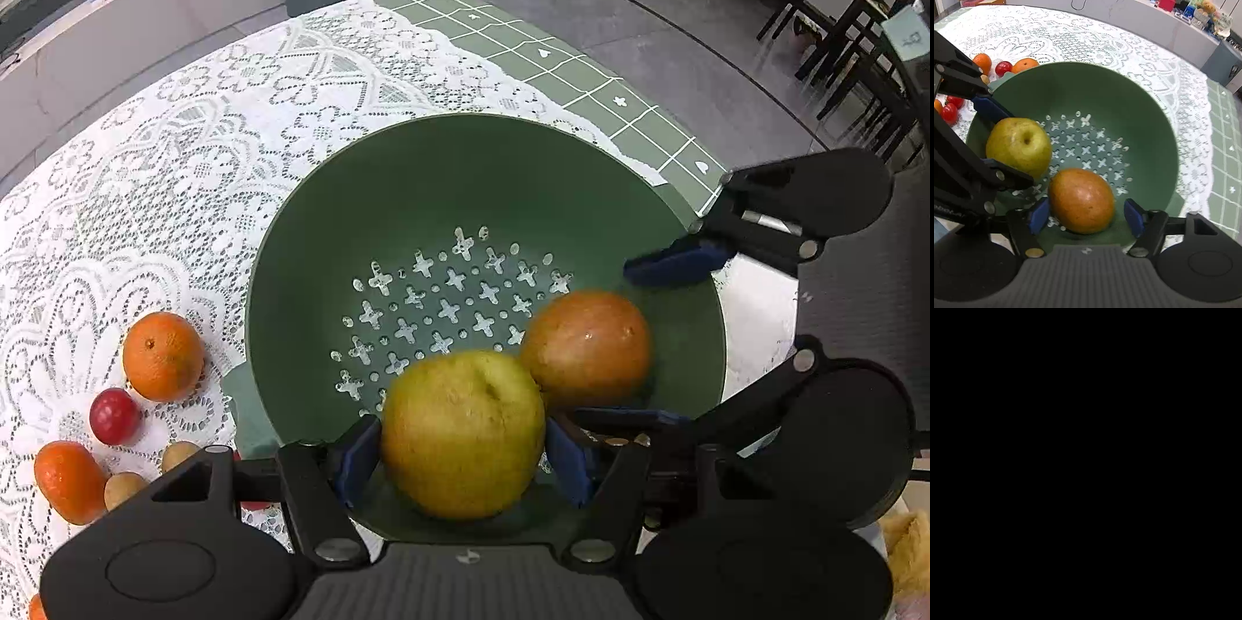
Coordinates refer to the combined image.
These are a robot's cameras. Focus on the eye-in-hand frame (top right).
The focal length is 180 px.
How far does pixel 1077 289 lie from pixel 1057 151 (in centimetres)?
20.0

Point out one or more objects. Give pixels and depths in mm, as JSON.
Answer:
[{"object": "reddish mango", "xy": [1081, 200], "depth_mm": 127}]

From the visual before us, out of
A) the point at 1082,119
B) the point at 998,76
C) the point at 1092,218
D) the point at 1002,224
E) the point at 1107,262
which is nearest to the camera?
the point at 1107,262

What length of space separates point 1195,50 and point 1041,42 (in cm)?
137.9

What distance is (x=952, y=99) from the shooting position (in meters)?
0.211

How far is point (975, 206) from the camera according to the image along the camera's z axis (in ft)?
0.216

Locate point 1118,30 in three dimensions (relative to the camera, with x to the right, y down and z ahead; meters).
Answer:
(0.084, -0.344, 0.403)

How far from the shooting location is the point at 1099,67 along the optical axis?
0.613 feet

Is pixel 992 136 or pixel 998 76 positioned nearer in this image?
pixel 992 136

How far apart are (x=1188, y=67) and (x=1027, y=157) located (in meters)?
0.477

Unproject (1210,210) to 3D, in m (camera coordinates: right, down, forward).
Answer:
(0.198, 0.089, 0.227)

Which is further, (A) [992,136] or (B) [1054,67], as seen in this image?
(B) [1054,67]

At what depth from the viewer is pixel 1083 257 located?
4.9cm

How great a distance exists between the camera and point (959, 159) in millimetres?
74

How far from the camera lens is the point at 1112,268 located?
0.044 meters

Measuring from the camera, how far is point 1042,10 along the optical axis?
0.418 meters

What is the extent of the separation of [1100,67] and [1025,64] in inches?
5.07

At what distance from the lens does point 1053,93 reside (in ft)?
0.680
